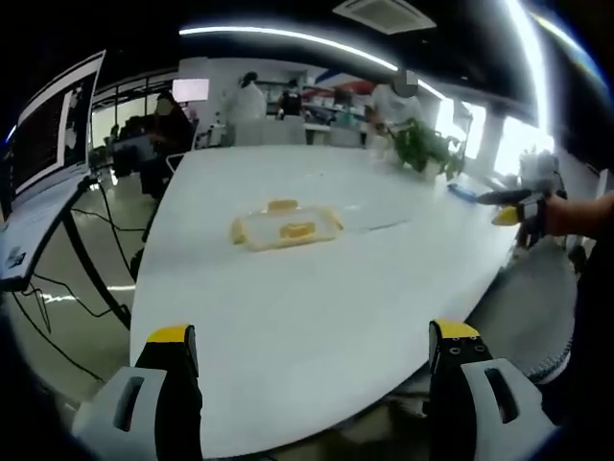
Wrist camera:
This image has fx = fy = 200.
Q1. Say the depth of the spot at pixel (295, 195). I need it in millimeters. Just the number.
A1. 513

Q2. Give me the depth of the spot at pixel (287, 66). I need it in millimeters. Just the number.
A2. 3972

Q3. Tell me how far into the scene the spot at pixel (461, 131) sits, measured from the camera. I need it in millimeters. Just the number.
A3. 1680

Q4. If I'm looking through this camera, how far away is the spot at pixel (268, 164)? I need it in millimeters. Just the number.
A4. 734

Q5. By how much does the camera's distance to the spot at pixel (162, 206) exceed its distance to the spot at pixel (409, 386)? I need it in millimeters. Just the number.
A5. 244

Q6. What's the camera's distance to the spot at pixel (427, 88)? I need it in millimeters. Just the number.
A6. 3864

